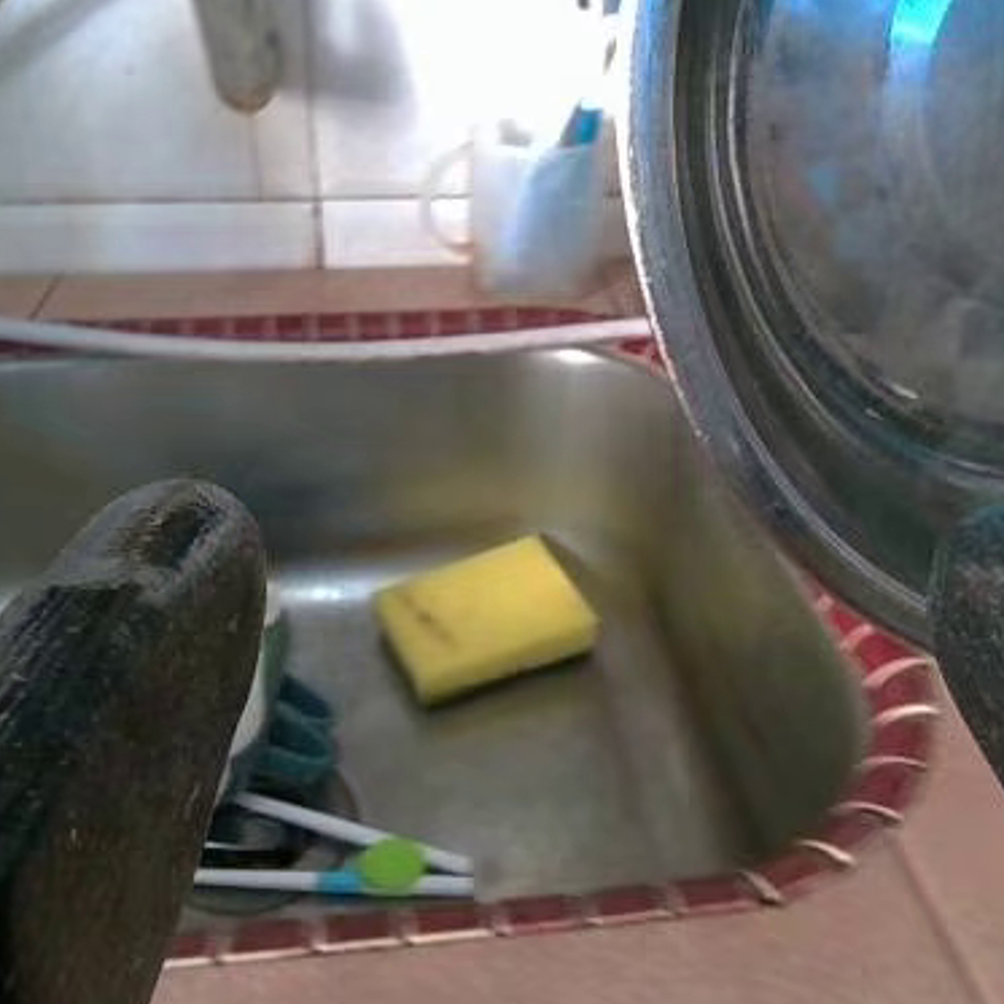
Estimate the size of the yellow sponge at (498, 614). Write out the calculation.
Actual size: about 9.4 cm
Edges: (396, 651), (574, 588)
Size in the image = sqrt((574 - 396)^2 + (651 - 588)^2) = 189 px
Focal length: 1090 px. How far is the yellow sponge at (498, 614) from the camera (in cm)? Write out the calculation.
Depth = focal length * actual size / size in the image = 1090 * 9.4 / 189 = 54.2 cm
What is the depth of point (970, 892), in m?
0.250
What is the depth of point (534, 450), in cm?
55.1
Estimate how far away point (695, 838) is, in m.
0.445
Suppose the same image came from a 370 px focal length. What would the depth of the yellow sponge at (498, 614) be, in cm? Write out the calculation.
Depth = focal length * actual size / size in the image = 370 * 9.4 / 189 = 18.4 cm
